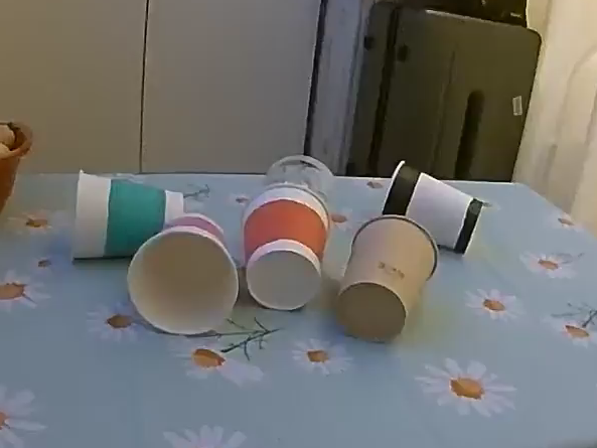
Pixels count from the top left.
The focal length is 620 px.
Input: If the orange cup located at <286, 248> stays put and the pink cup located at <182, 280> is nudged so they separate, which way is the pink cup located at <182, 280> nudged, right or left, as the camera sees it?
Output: left
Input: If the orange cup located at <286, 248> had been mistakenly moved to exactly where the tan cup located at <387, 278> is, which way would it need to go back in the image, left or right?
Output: left
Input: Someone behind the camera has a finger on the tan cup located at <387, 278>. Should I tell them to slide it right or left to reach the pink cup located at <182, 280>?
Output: left
